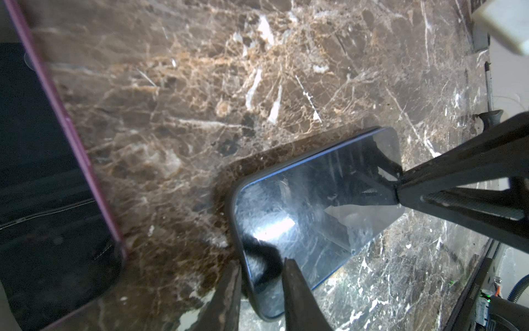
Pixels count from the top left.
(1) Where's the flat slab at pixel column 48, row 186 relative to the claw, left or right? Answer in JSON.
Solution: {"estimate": "left"}
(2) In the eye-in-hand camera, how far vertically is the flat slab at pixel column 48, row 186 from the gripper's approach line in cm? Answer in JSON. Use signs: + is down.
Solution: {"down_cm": -5.5}
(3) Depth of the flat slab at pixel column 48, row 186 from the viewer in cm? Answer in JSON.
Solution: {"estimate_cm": 5.9}
